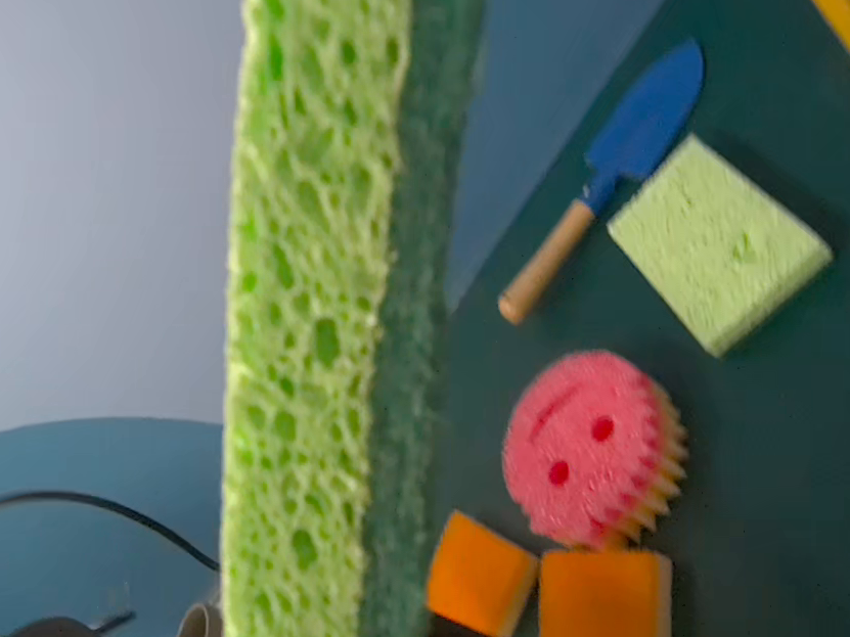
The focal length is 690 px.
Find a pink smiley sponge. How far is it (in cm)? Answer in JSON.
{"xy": [596, 450], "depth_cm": 38.3}
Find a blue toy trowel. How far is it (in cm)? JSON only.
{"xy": [643, 130], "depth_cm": 48.6}
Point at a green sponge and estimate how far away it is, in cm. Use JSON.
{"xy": [719, 245], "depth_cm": 38.4}
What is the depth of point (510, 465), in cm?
43.2
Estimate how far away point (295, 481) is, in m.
0.067
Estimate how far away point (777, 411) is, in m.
0.348
